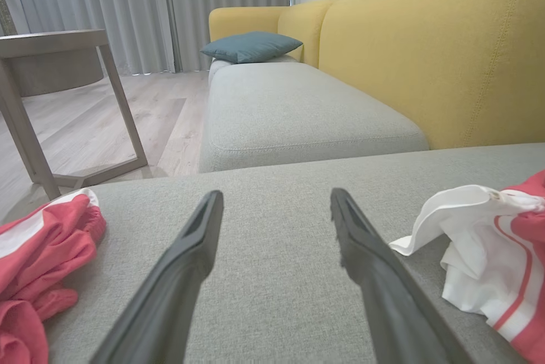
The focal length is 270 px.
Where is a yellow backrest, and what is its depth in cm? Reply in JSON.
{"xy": [469, 49], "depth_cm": 58.7}
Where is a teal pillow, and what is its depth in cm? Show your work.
Pixel: (254, 46)
Edge pixels: (202, 52), (300, 41)
Apparent size = √((300 - 202)² + (52 - 41)²) = 99 px
Physical size ≈ 63.6 cm
Depth = focal length × physical size / apparent size = 270 × 63.6 / 99 = 173.5 cm
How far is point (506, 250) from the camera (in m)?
0.201
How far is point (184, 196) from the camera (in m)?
0.375
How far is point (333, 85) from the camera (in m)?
1.016
